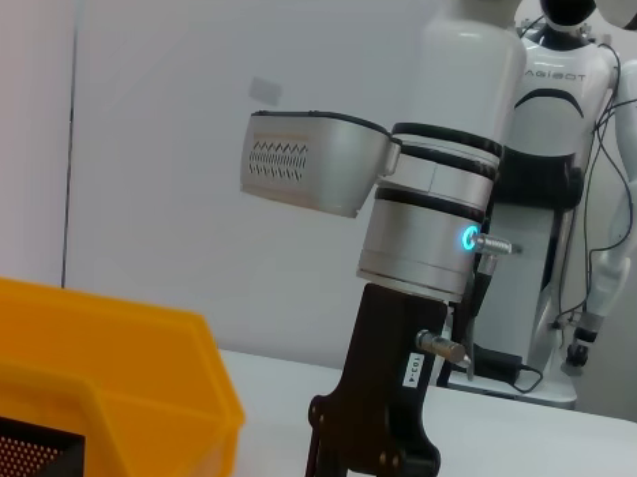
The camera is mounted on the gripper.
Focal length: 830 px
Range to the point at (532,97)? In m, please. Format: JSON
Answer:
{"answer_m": 2.276}
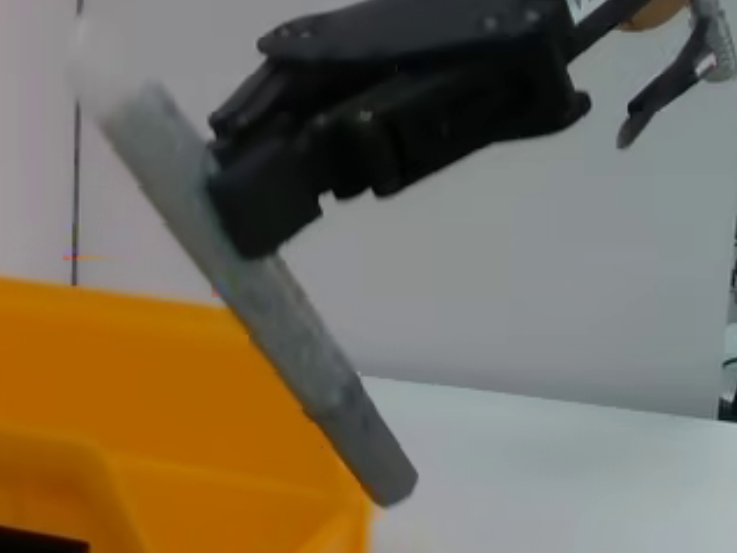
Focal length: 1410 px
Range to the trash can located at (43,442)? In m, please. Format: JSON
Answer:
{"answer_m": 0.399}
